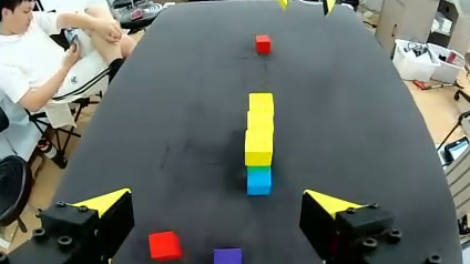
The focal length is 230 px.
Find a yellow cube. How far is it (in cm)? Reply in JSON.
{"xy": [257, 141], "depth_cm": 25.4}
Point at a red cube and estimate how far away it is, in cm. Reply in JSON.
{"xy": [164, 244], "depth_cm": 23.5}
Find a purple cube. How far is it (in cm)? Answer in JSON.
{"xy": [228, 259], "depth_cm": 21.8}
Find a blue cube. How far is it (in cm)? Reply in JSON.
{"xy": [257, 174], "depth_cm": 28.4}
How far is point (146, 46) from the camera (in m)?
0.607
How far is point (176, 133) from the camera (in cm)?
38.7
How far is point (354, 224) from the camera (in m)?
0.063
